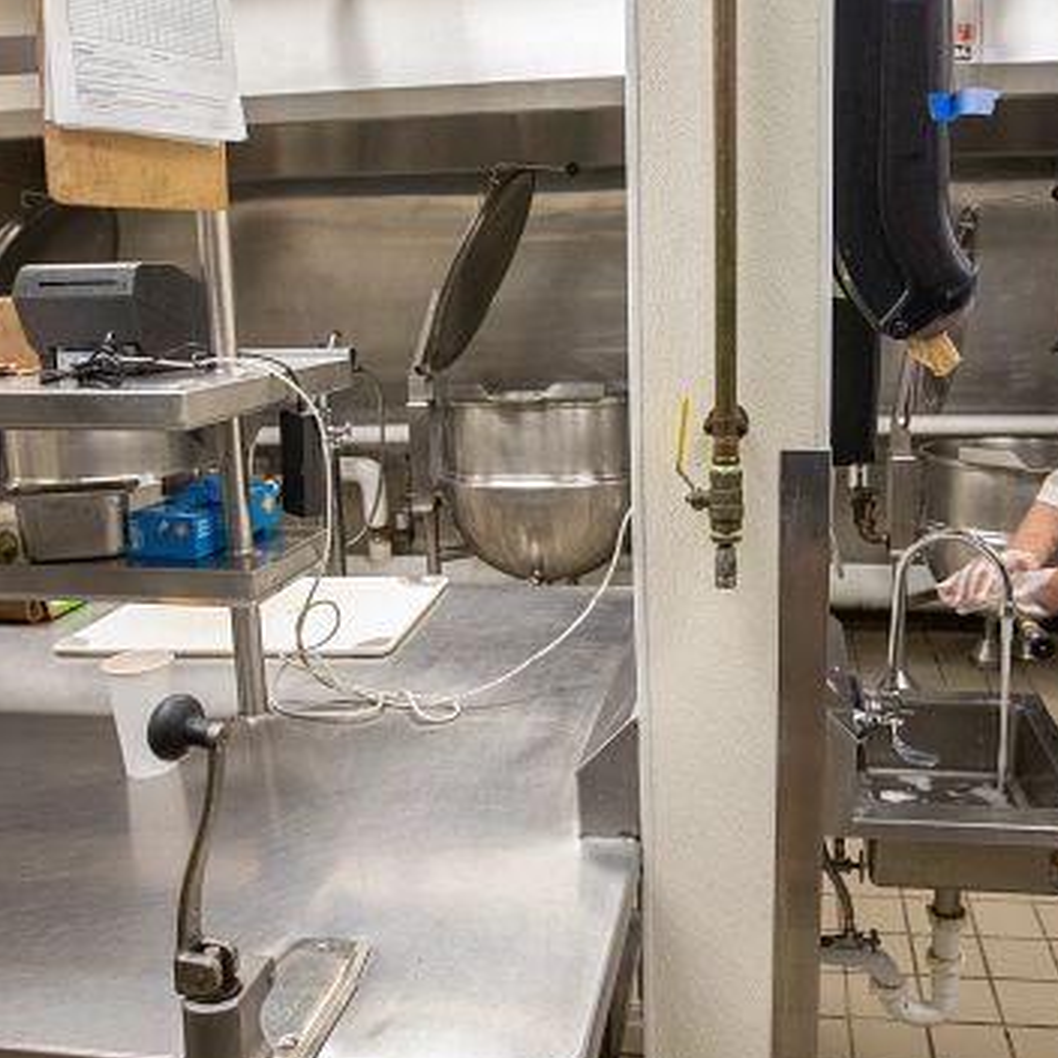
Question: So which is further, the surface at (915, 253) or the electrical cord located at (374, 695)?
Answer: the electrical cord located at (374, 695)

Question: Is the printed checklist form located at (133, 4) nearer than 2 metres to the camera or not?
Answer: yes

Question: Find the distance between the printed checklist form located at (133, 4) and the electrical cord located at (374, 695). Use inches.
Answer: 27.8 inches

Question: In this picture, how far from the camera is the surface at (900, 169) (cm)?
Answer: 107.4 centimetres

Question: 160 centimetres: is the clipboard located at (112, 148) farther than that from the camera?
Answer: no

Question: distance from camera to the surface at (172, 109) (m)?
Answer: 1.125 metres

